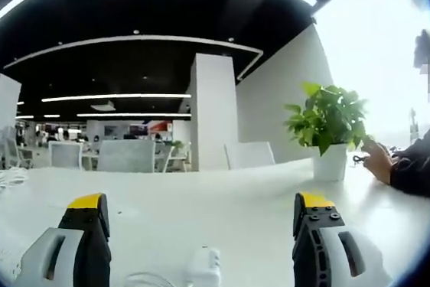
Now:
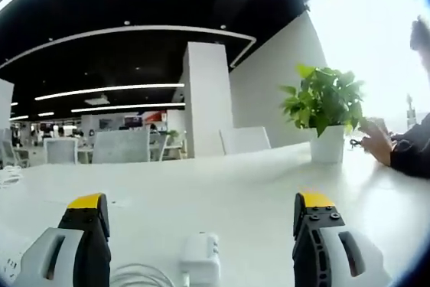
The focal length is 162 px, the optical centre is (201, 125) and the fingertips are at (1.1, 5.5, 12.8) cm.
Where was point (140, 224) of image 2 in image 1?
[145, 235]
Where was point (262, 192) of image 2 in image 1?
[265, 209]
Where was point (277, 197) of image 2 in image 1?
[279, 213]
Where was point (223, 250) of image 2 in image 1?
[224, 263]
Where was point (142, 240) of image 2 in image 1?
[147, 250]
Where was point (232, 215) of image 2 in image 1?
[234, 231]
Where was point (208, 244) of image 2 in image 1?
[210, 258]
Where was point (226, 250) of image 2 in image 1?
[228, 263]
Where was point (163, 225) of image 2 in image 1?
[167, 237]
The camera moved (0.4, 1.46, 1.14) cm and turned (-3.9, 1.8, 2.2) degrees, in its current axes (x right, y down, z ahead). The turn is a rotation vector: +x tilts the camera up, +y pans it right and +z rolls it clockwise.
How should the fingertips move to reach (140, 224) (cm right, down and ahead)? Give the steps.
Match in image 1: (145, 235)
Lens distortion: too large to triangulate
Depth ~ 20.8 cm
Right of the camera ~ -9.6 cm
Down from the camera ~ 15.6 cm
From the fingertips = (right, down, depth) - fingertips = (-9.6, 15.6, 20.8) - (1.1, 5.5, 12.8) = (-10.7, 10.1, 8.0) cm
If I closed now, would that point be between the fingertips? no
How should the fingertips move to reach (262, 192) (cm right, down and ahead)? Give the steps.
Match in image 1: (265, 209)
Lens distortion: too large to triangulate
Depth ~ 31.6 cm
Right of the camera ~ 13.5 cm
Down from the camera ~ 14.6 cm
From the fingertips = (right, down, depth) - fingertips = (13.5, 14.6, 31.6) - (1.1, 5.5, 12.8) = (12.4, 9.1, 18.8) cm
If I closed now, would that point be between the fingertips? no
